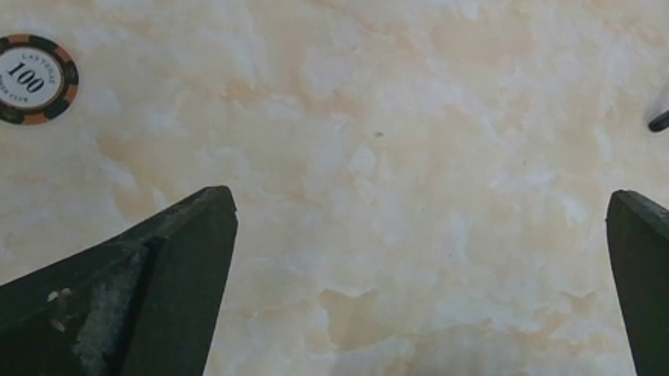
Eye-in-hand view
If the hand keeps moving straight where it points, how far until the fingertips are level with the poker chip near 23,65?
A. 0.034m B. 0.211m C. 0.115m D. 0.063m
C
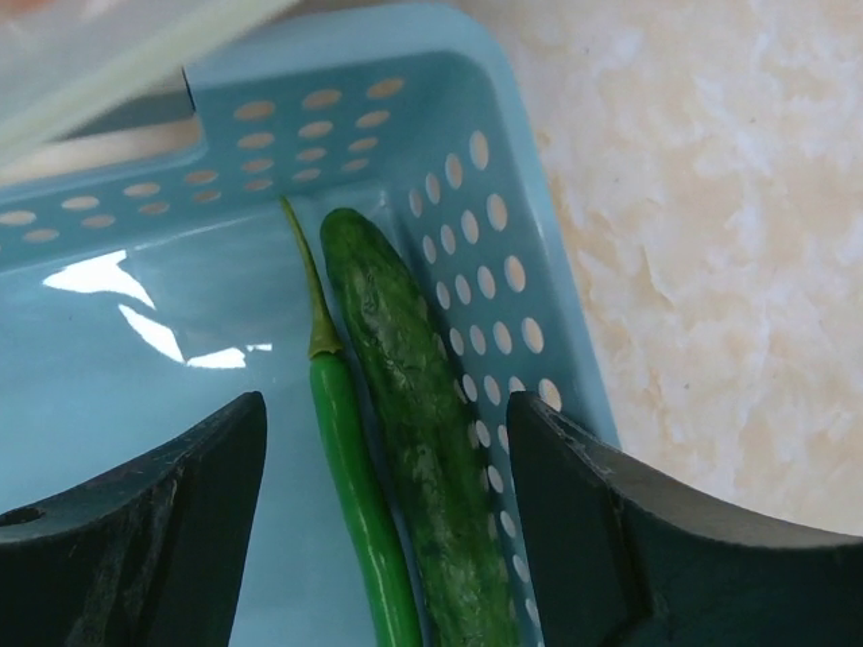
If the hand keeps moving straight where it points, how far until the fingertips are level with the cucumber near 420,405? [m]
0.008m
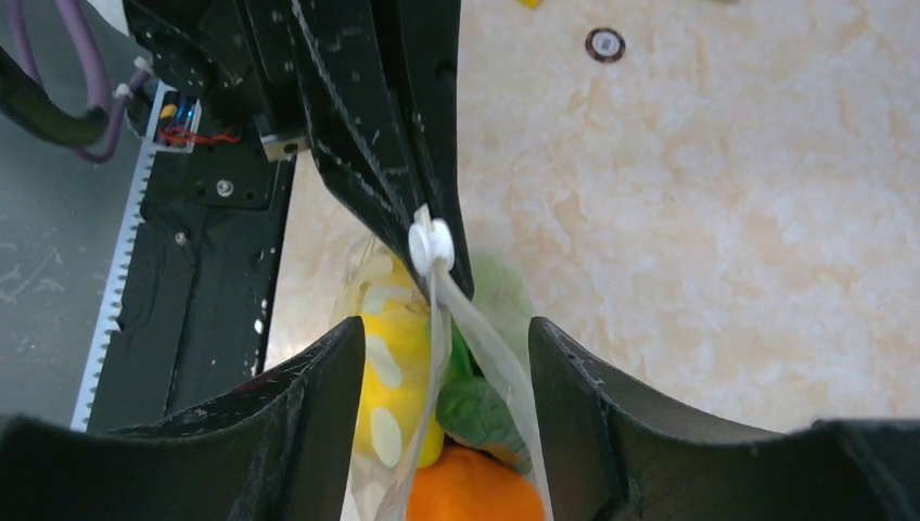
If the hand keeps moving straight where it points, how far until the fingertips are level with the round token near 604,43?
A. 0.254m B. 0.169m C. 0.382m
C
